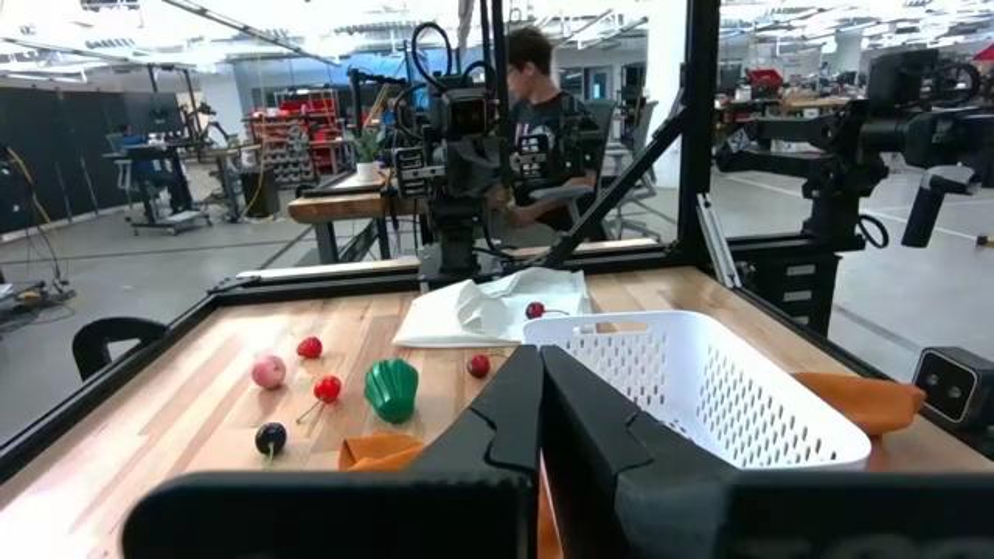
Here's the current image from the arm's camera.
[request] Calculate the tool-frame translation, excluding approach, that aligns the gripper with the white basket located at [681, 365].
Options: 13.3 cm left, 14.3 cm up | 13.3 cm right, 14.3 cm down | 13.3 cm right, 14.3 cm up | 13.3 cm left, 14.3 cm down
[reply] 13.3 cm right, 14.3 cm down
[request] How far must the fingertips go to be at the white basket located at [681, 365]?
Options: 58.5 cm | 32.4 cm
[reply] 32.4 cm
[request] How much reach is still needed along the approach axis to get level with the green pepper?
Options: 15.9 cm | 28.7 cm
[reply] 28.7 cm
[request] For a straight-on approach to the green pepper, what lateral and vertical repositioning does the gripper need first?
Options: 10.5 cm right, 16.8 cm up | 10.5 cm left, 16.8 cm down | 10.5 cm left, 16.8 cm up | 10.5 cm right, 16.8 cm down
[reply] 10.5 cm left, 16.8 cm down
